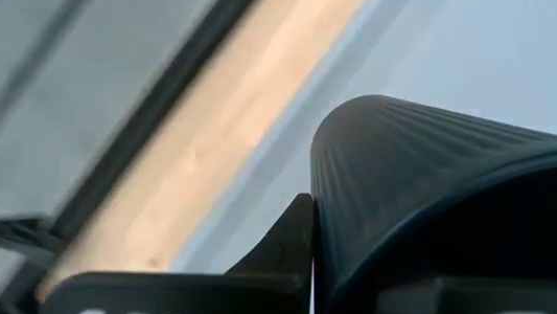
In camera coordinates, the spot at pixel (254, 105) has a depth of 26 centimeters.
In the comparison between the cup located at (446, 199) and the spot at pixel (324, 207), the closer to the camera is the cup located at (446, 199).
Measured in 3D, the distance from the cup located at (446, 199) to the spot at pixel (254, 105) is 22 centimeters.
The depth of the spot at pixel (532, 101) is 22 centimeters.
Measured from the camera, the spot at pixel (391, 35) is 24 centimeters away.
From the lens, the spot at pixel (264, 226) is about 25 centimeters away.
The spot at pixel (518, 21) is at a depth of 23 centimeters.
